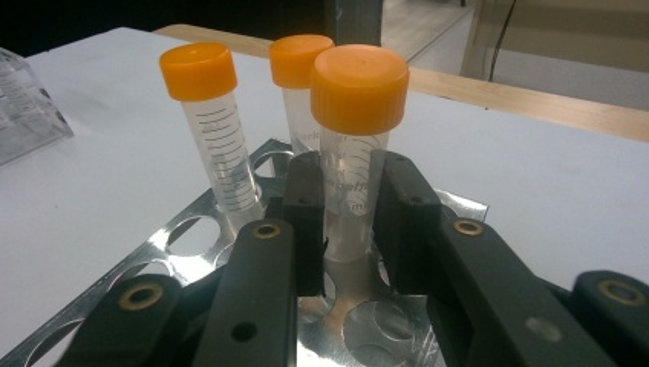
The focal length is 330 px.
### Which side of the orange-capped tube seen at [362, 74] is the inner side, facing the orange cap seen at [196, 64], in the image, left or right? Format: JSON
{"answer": "left"}

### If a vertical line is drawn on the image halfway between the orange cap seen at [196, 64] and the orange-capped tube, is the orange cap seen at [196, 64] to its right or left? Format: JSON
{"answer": "left"}

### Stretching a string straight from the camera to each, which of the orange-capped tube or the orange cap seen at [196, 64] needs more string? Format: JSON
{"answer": "the orange cap"}

